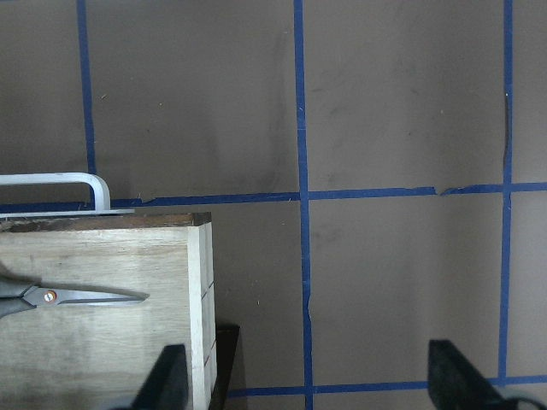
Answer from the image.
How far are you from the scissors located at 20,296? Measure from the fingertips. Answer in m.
~0.296 metres.
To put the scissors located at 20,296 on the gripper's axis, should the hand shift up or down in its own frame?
Down.
